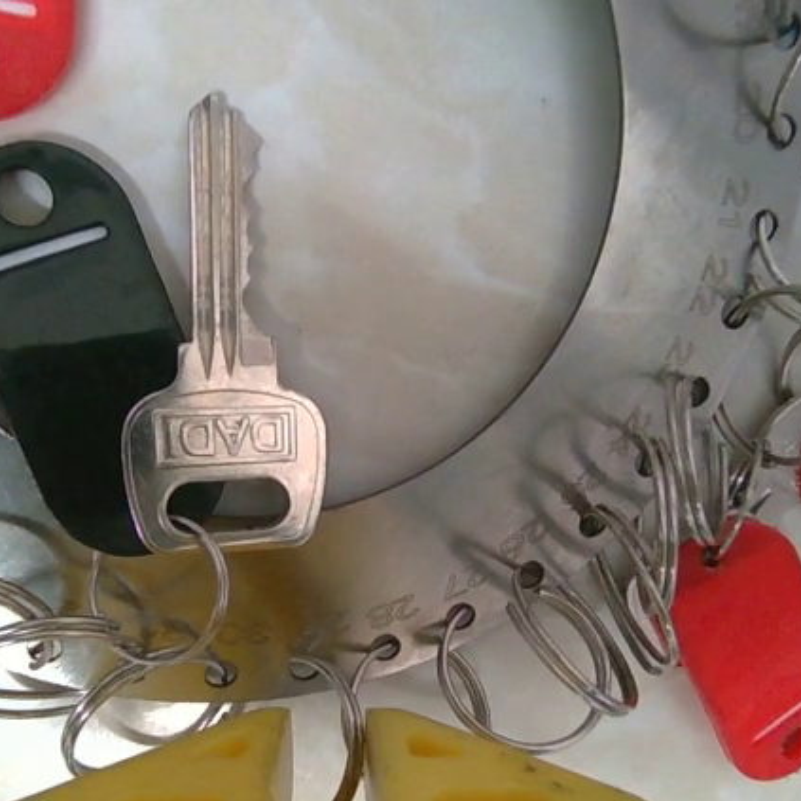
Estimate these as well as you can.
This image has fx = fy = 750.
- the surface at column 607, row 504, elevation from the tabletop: 0.0 cm
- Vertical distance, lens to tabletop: 9.5 cm
